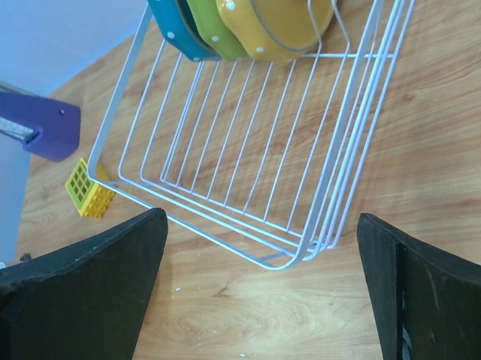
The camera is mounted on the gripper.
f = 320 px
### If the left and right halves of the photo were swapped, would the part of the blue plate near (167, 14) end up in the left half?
No

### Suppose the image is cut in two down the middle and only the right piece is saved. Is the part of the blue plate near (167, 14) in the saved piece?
No

